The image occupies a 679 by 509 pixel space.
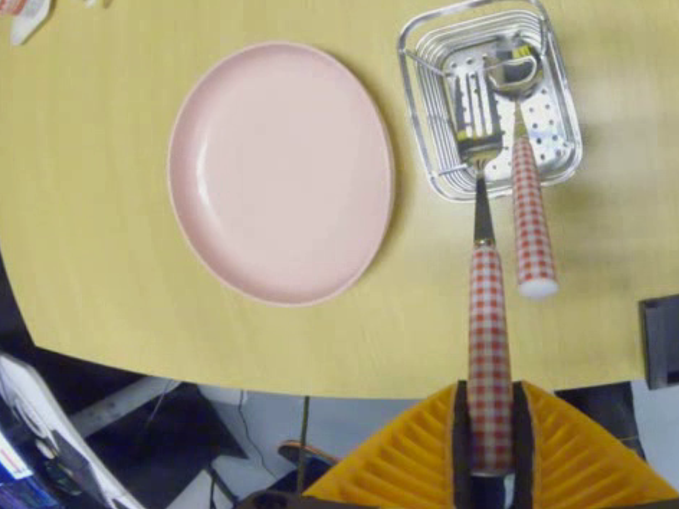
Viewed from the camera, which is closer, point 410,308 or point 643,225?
point 643,225

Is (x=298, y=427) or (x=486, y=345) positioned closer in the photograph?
(x=486, y=345)

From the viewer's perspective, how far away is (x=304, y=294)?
0.355 m

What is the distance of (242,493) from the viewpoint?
196.4 cm

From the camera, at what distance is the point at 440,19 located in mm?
276

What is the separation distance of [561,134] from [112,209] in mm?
443

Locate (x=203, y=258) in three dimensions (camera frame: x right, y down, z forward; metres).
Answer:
(-0.115, 0.007, 0.376)

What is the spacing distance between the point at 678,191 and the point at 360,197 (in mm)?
217

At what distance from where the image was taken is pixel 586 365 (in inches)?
11.50

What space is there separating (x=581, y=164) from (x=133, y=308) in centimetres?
47.3

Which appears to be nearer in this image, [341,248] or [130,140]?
[341,248]

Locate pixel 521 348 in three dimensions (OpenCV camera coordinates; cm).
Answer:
(12.4, 8.0, 30.8)

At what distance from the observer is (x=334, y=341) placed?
14.67 inches

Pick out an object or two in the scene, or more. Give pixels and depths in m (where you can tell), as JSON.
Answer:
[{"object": "spoon", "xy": [525, 167]}, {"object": "pink plate", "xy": [282, 171], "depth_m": 0.349}, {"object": "fork", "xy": [481, 269]}, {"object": "wire cutlery holder", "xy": [489, 97]}]

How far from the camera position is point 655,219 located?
0.805 ft

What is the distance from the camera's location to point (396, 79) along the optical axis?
0.298 m

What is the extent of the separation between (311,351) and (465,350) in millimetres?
131

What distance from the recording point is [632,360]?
27.7 cm
